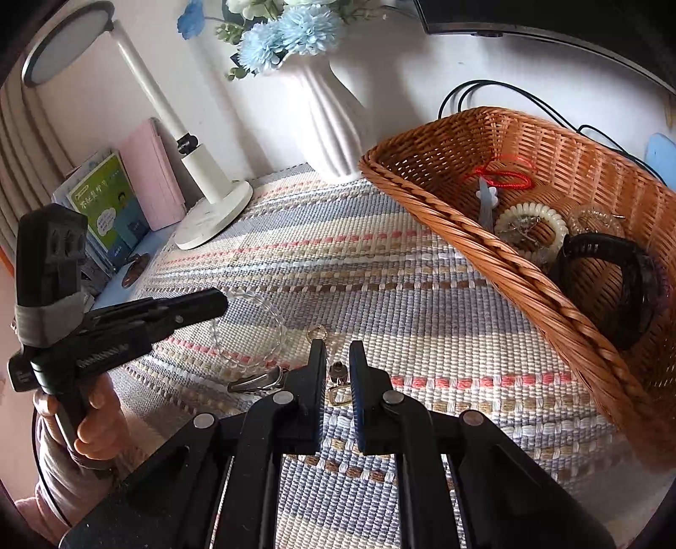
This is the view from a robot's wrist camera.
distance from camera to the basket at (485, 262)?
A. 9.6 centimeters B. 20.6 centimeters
A

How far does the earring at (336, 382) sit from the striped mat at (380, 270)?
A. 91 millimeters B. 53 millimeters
A

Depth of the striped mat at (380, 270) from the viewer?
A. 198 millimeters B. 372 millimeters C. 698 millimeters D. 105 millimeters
A

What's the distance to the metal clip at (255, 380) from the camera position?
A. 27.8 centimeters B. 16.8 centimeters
B

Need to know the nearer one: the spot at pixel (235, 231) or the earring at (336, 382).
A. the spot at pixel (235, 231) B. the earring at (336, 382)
B

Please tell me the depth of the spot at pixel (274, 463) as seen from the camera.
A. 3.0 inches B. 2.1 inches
B

